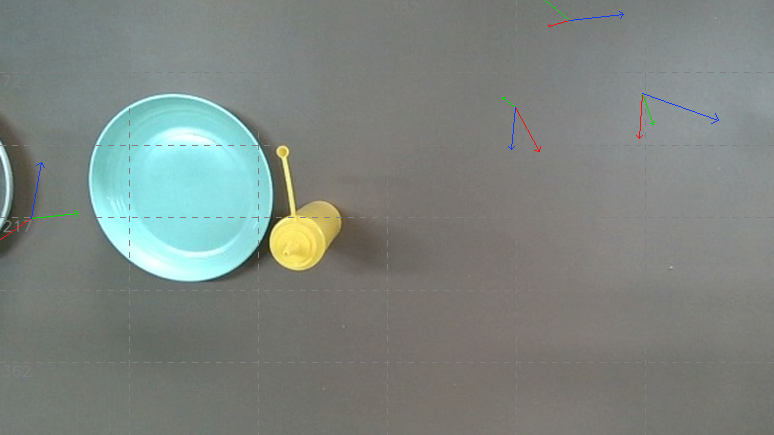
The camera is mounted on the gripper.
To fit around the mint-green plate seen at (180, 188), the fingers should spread 199 mm.
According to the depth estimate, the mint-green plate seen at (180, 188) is 573 mm from the camera.
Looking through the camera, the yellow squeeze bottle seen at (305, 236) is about 431 mm away.
